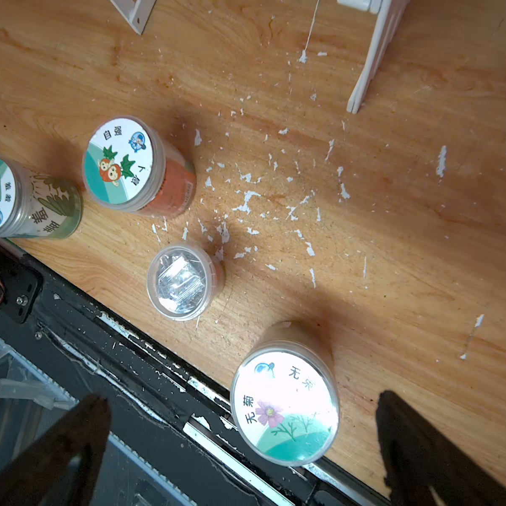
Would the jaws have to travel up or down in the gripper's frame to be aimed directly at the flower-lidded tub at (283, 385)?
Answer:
down
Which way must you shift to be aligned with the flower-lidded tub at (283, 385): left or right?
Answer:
right
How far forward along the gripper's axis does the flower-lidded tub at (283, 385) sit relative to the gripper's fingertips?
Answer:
3.4 in
